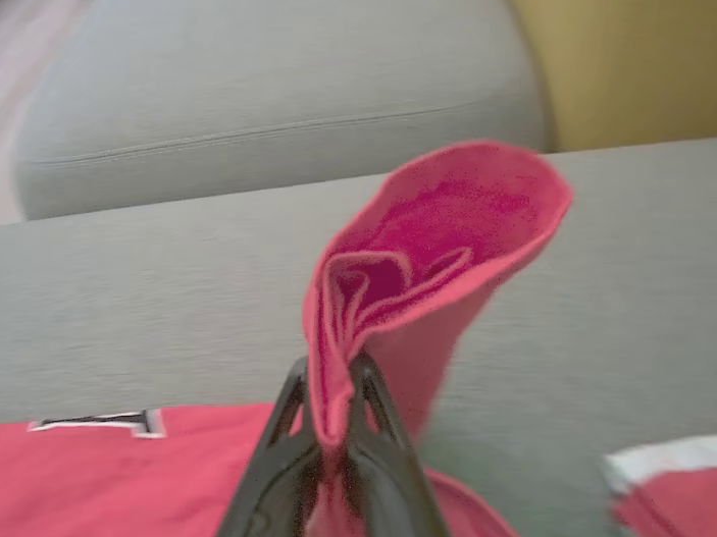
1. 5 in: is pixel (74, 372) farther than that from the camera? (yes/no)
yes
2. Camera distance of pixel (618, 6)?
Its depth is about 39.0 cm.
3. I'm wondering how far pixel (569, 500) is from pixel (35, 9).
Approximately 206.7 cm.
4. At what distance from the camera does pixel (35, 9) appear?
Roughly 161.8 cm.
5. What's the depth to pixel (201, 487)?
Estimated at 21.3 cm.
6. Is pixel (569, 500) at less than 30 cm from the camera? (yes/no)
yes
